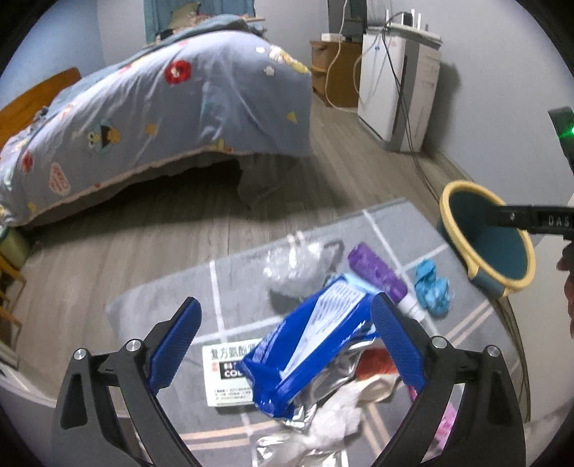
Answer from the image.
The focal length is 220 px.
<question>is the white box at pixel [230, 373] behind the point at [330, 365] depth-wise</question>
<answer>yes</answer>
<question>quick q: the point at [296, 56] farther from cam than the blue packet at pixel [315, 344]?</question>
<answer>yes</answer>
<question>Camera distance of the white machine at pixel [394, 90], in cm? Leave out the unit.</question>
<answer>70.3</answer>
